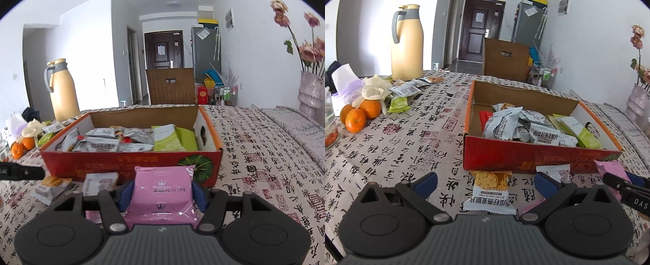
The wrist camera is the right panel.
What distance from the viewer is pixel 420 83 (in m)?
0.463

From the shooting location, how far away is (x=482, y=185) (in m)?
0.184

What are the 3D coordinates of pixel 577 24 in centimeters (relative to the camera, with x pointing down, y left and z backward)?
(-132.2, -109.5, -119.5)

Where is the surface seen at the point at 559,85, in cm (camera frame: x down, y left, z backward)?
(-66.2, -96.4, -175.5)

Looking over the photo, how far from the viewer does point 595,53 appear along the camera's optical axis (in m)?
1.002

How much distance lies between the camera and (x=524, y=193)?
0.701 ft

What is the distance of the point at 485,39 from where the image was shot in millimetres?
979

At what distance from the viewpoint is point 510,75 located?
1156 millimetres

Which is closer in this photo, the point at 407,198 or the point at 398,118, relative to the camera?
the point at 407,198

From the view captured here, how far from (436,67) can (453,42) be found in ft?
4.706

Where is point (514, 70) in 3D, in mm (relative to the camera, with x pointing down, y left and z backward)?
(-529, -230, -1141)

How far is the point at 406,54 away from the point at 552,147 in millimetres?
555

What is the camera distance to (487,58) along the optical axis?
1038mm

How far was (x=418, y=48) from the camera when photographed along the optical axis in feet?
1.522

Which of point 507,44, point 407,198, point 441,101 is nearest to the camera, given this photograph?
point 407,198

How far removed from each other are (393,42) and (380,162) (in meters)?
0.458

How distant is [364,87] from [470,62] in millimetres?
4401

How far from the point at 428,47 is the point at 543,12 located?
2.304 metres

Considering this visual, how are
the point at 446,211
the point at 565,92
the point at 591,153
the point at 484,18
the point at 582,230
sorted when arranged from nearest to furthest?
the point at 582,230 < the point at 446,211 < the point at 591,153 < the point at 565,92 < the point at 484,18

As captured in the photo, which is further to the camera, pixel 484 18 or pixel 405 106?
pixel 484 18

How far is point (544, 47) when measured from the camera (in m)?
2.266

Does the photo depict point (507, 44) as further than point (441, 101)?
Yes

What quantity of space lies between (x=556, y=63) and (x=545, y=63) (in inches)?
16.84
